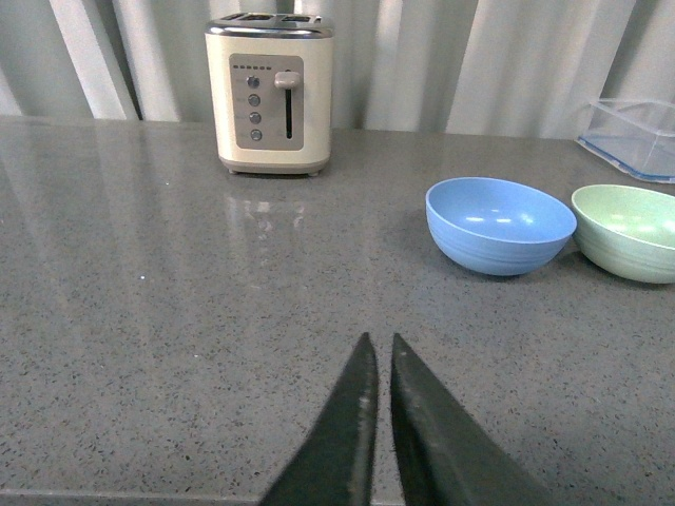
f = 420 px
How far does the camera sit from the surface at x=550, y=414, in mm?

It's about 264 millimetres away.

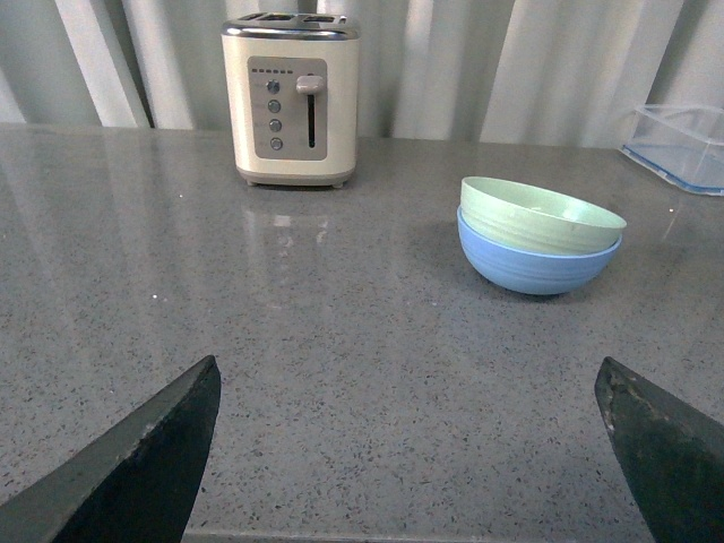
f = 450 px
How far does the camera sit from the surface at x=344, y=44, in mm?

It's about 477 millimetres away.

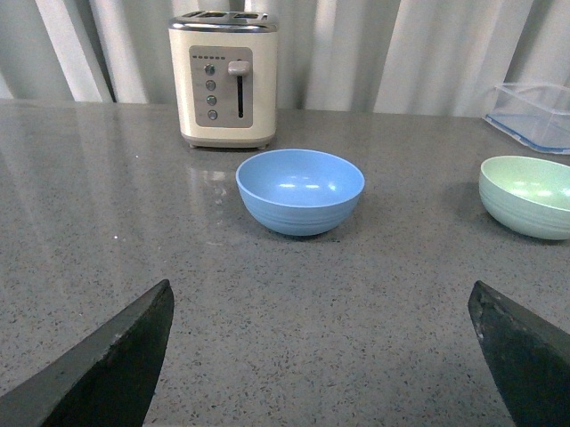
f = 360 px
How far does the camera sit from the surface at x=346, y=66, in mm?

It's about 736 millimetres away.

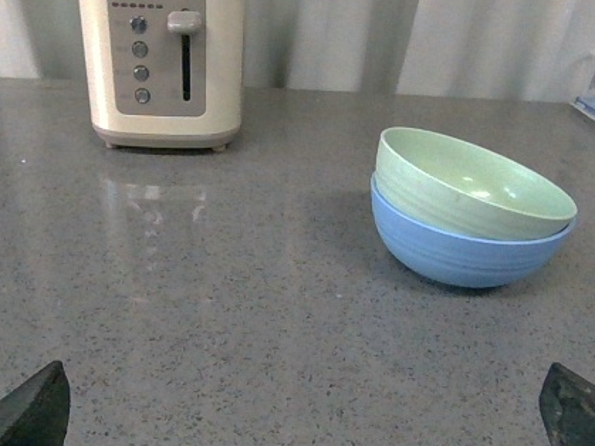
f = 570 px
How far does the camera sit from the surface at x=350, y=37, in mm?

It's about 785 millimetres away.

